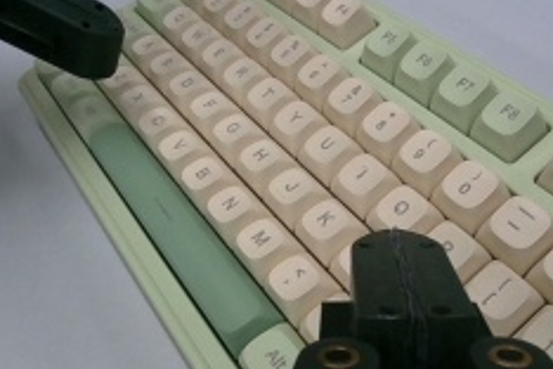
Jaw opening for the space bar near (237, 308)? 1.7 centimeters
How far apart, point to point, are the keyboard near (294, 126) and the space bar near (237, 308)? 7.0 centimeters
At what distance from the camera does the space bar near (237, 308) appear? 15.0 centimeters
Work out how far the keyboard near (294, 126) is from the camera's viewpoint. 18.3 centimeters
